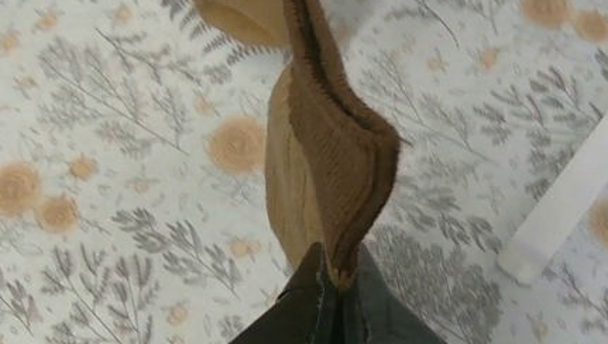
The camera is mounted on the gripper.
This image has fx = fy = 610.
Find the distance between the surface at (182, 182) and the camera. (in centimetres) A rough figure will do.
46 cm
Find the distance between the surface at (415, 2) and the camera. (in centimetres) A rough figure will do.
49 cm
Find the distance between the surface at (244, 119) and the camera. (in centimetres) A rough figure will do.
47 cm
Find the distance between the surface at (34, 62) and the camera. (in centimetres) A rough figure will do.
50 cm
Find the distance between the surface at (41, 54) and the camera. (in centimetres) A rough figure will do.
50 cm
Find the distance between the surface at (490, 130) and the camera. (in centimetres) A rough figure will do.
45 cm
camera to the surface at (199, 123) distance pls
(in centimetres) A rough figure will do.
47 cm
